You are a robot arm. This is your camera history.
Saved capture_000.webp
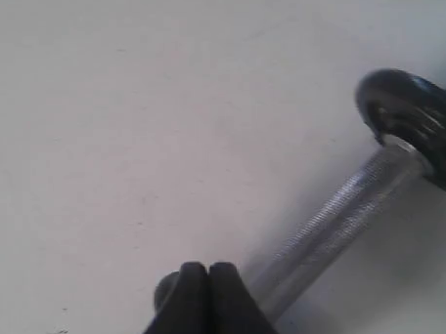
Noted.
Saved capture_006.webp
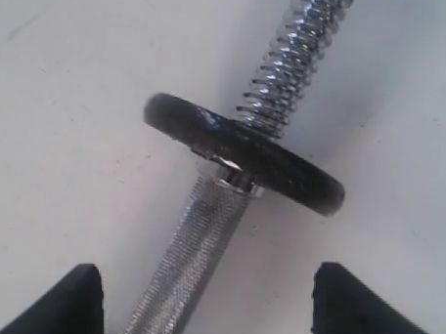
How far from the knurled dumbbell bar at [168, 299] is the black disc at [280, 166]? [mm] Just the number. 73
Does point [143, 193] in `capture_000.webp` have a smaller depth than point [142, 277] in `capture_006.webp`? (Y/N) N
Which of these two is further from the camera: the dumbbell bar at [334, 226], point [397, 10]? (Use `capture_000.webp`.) point [397, 10]
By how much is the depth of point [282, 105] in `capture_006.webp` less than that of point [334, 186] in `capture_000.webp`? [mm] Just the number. 112
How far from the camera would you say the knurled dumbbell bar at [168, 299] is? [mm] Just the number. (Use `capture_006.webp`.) 191
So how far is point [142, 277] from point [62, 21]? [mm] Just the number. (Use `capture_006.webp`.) 157
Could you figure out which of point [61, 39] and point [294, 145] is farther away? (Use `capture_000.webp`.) point [61, 39]
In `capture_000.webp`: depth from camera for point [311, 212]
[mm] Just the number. 307
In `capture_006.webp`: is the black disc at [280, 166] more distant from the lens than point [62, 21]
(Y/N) N
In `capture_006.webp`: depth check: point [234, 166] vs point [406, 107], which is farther point [406, 107]
